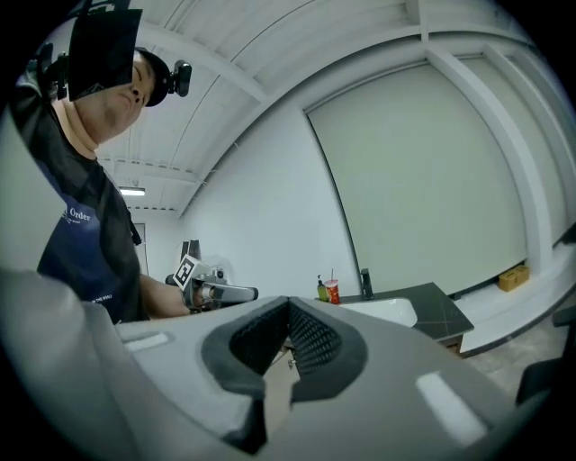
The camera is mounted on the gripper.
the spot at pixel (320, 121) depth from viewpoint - 112 cm
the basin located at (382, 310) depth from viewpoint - 54 cm
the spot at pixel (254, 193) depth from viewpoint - 142 cm
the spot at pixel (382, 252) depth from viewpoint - 86 cm
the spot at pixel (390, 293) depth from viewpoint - 64 cm
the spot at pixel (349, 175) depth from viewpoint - 100 cm
